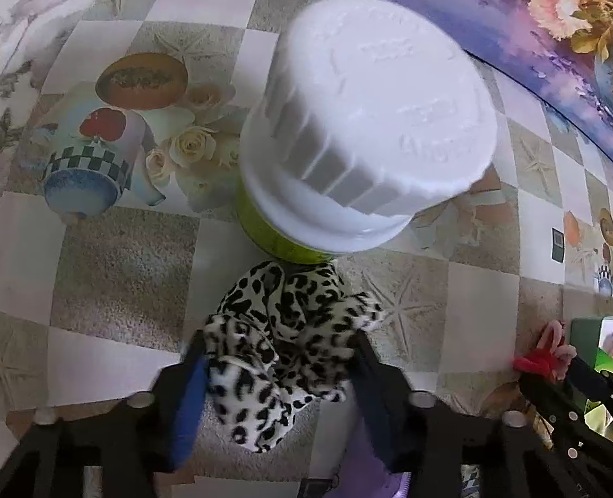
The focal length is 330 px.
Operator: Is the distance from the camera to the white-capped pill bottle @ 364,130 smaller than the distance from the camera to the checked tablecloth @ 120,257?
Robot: Yep.
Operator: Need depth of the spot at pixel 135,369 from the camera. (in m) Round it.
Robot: 0.12 m.
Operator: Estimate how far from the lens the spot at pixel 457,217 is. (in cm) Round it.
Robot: 18 cm.
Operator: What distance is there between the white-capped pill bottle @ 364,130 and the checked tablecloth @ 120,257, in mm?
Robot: 123 mm.
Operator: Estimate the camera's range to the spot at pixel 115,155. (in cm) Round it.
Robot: 13 cm.
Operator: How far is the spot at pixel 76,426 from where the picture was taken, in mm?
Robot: 59 mm.
